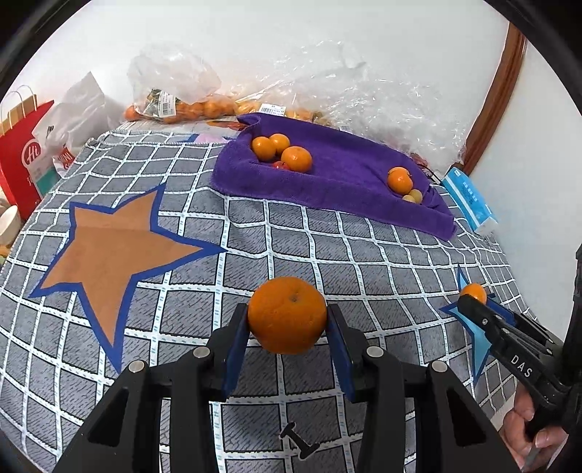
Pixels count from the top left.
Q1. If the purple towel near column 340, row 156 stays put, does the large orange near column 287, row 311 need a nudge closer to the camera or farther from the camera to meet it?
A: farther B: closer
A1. A

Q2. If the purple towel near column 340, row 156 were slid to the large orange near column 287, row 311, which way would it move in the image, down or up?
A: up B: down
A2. B

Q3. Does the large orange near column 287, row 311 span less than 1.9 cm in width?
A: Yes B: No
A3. B

